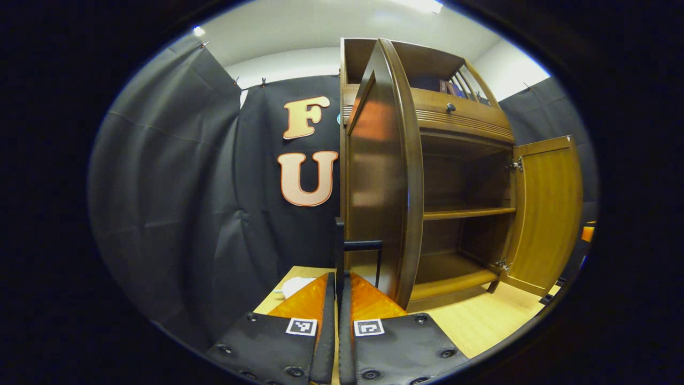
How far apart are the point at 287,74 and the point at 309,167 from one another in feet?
3.19

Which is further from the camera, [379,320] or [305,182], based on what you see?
[305,182]

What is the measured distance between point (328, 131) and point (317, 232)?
0.61m

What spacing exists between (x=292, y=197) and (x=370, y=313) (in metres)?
0.83

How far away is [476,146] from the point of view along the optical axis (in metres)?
0.38

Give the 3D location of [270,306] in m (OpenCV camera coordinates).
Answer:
(-0.238, 0.429, 0.431)

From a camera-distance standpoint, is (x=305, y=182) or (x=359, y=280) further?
(x=305, y=182)

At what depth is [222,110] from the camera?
0.69 m

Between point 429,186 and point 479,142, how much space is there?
0.36m

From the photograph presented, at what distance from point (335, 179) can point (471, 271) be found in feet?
2.56

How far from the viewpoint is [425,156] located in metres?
0.68

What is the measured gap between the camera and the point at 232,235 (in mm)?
752

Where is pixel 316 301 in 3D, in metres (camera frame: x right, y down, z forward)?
(-0.014, 0.072, 0.083)

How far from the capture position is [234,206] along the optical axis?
2.597 ft

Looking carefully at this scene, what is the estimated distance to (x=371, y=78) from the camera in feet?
0.54

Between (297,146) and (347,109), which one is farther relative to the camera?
(297,146)

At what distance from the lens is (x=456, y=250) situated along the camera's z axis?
0.68 m

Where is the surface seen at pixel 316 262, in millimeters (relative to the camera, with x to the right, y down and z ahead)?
(-130, 418, 876)

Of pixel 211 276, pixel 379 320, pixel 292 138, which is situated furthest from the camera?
pixel 292 138

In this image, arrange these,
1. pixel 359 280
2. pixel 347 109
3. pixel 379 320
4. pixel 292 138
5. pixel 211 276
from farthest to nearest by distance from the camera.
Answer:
pixel 292 138
pixel 211 276
pixel 347 109
pixel 359 280
pixel 379 320

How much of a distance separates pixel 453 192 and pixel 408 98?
74.1 centimetres

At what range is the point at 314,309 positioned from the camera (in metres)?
0.07

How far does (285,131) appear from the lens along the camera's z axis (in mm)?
868
